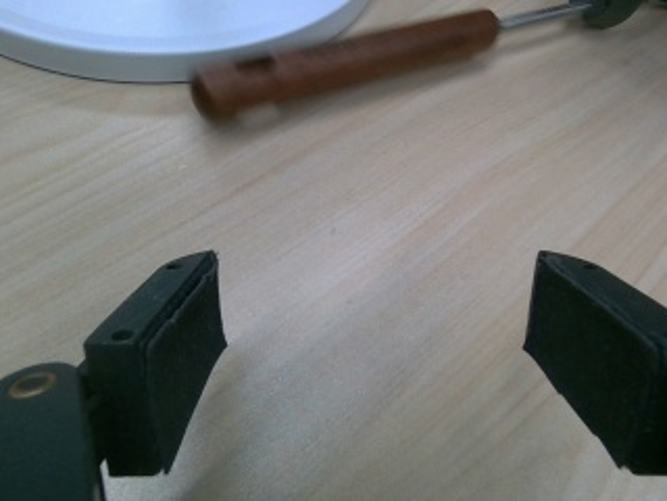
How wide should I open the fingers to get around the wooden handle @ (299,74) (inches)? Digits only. 0.7
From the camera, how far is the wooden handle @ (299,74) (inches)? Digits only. 6.4
